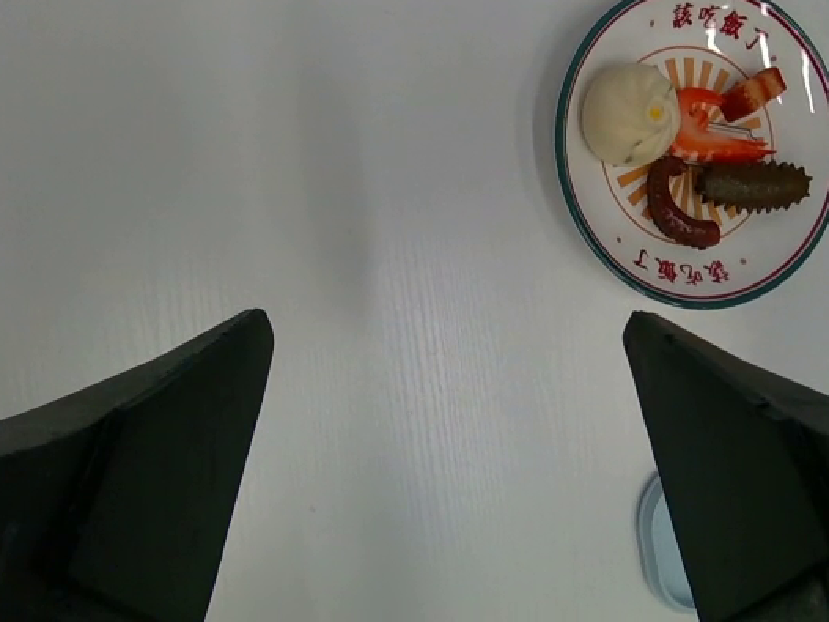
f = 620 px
If detections are sorted by top-left-origin y in ascending order, which comes first, the white bun @ (631,112) or the lid @ (656,550)?
the white bun

If the gripper's shell got scuffed by the white bun @ (631,112), which side, right or left in the camera's view, would the scuff least likely be on?
left

If the camera pans steadily, which direction, left or right, makes the white bun @ (631,112) drop out of view soonest?
left

